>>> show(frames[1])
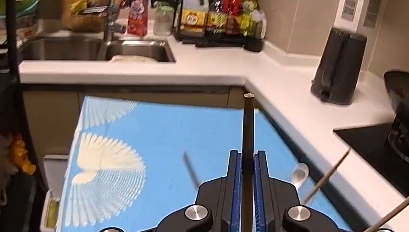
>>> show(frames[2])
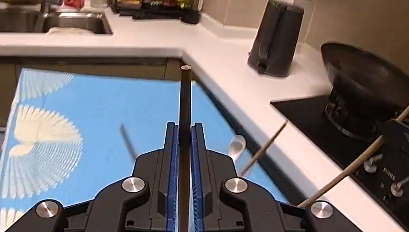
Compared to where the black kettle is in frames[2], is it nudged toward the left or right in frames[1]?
Right
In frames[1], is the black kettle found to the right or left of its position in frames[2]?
Right
